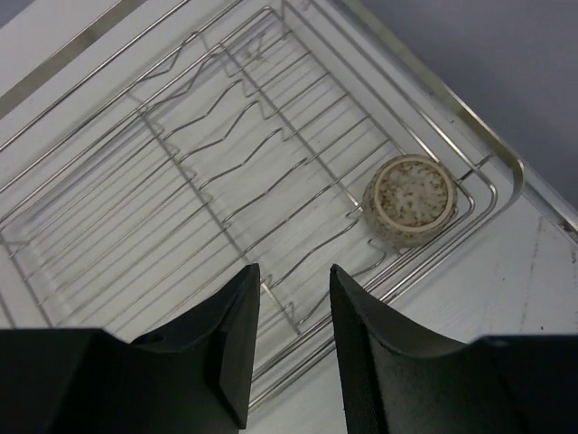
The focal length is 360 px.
1. how wide the speckled cream cup is? Give it in centimetres. Number only.
7.0
2. Need depth of the rack from the camera. Give it in centimetres. Number only.
36.5
